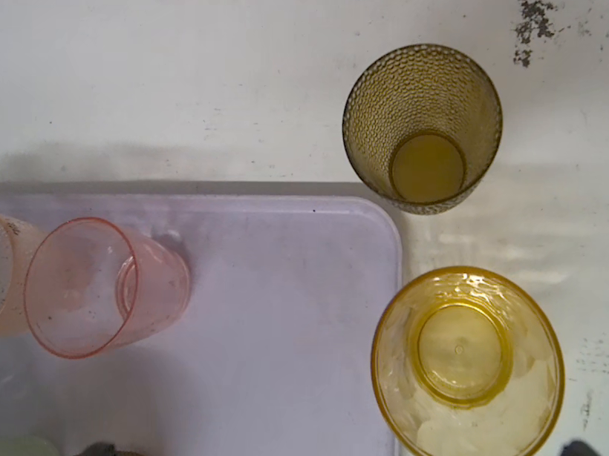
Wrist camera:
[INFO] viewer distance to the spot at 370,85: 25.5 cm
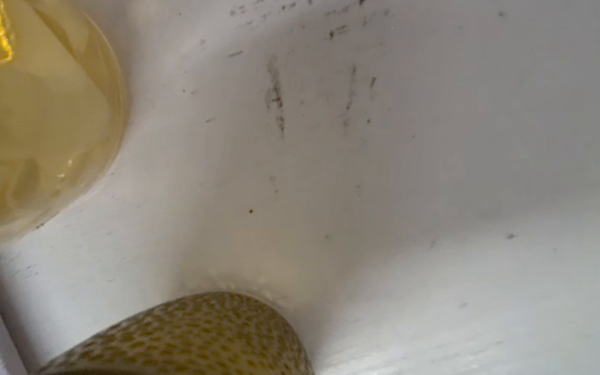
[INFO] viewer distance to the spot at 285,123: 14.4 cm
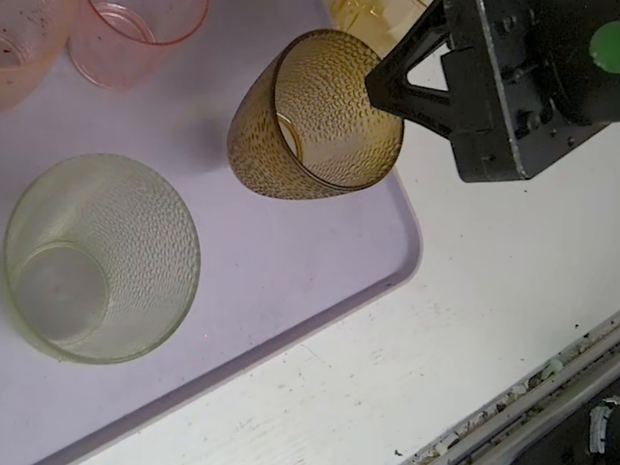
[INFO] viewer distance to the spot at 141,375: 33.7 cm
